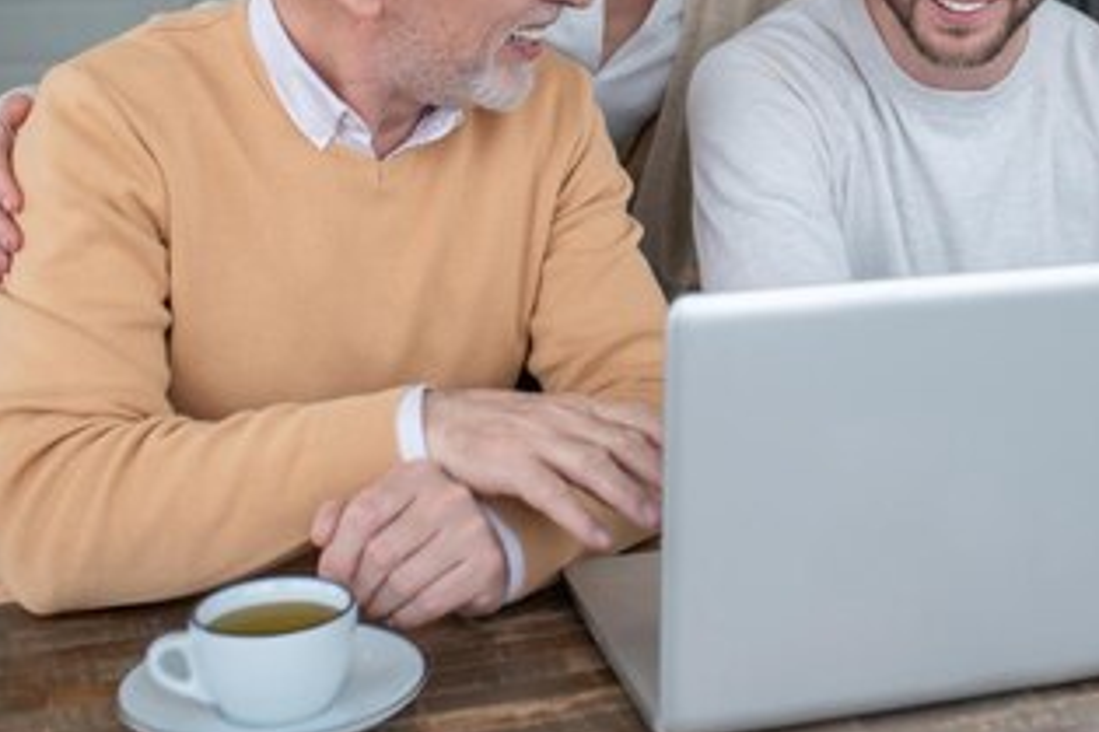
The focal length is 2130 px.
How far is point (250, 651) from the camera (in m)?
1.125
